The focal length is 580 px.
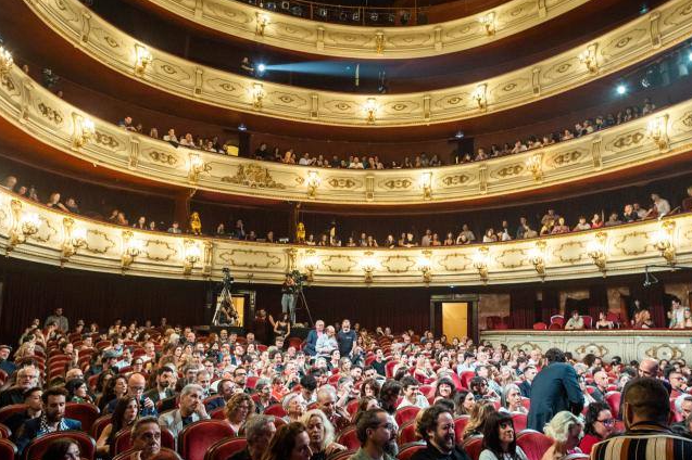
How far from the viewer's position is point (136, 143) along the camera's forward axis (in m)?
16.3

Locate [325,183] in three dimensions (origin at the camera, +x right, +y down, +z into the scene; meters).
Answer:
(-0.69, -1.57, 19.52)

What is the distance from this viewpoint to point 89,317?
16591 millimetres

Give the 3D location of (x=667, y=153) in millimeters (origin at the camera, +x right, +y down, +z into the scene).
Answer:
(7843, -1866, 13589)

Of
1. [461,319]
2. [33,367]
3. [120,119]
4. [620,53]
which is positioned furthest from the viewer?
[461,319]

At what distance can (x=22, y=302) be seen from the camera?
48.9ft

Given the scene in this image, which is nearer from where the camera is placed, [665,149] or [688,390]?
[688,390]

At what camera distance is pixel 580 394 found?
193 inches

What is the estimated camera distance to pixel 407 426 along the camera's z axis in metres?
5.15

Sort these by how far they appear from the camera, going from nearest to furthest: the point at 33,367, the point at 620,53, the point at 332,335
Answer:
the point at 33,367
the point at 332,335
the point at 620,53

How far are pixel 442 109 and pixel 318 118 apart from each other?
4.23 metres

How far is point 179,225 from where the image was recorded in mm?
18168

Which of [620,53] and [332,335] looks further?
[620,53]

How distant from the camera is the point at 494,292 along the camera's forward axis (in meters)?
19.0

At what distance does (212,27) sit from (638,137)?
13.2 m

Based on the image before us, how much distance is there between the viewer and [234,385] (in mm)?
6502

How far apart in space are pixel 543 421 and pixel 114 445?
3509 millimetres

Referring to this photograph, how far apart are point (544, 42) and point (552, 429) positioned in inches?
688

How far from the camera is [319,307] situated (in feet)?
66.1

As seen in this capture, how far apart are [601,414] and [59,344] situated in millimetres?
10561

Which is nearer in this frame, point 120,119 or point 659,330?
point 659,330

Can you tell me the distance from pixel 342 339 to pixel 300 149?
1084 cm

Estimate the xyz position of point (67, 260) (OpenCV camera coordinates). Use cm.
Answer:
(-654, 72, 1397)
